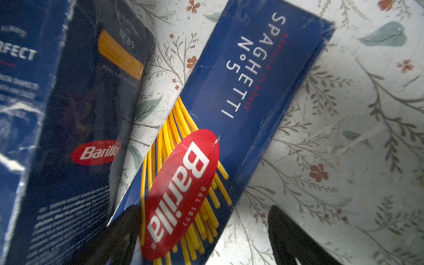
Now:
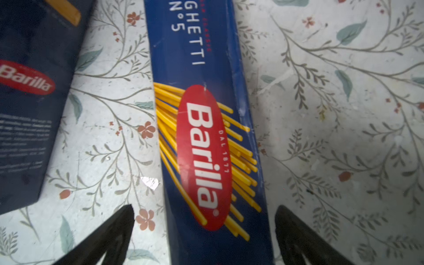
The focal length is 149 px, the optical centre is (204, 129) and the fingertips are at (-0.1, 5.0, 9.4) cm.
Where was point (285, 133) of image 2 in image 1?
[373, 200]
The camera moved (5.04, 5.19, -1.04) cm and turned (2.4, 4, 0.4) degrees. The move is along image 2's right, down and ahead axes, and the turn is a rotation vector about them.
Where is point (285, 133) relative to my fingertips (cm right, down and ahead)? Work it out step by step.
In image 1: (373, 200)
Lens distortion: small
With the camera's turn undone = (373, 200) rotated by (-2.4, -4, -0.4) degrees = (354, 201)
Parallax in x = 354 - 285 = 69 px
Pixels from centre = 354 - 204 = 150 px
Depth = (focal length · move right - pixels from centre · move ahead) / parallax = (149 · 5.04 - 150 · (-1.04)) / 69 = (750.96 - (-156)) / 69 = 906.96 / 69 = 13.1 cm
Right of the camera = (x - centre x) · depth / focal length = (285 - 204) · 13.1 / 149 = 7.1 cm
Down from the camera = (y - centre y) · depth / focal length = (133 - 129) · 13.1 / 149 = 0.4 cm
Offset = (right, down, depth) - fingertips = (7.1, 0.4, 13.1) - (-0.1, 5.0, 9.4) = (7.2, -4.6, 3.7) cm
Is that point where the fingertips would close? no
